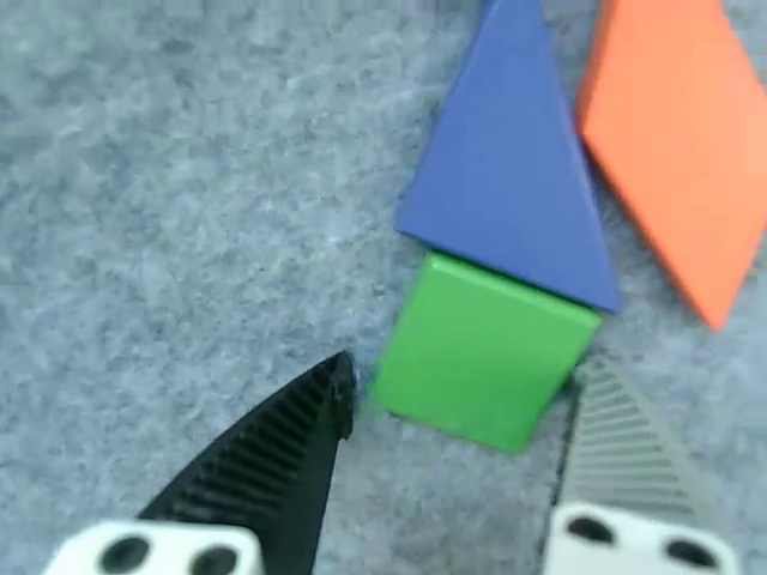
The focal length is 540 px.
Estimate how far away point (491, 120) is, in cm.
8.6
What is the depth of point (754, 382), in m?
0.110
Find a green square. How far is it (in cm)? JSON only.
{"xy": [479, 347], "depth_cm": 10.0}
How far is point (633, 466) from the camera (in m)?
0.091
